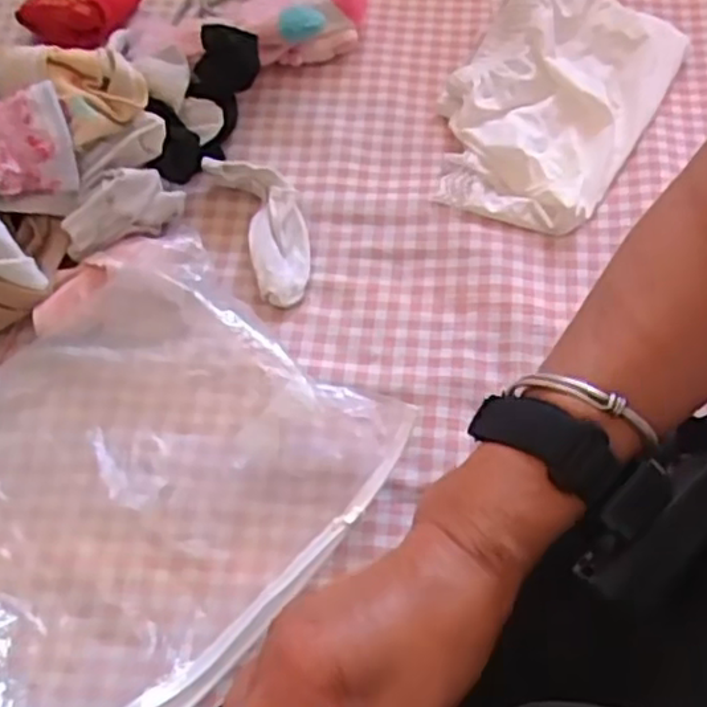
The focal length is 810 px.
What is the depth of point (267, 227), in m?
0.57
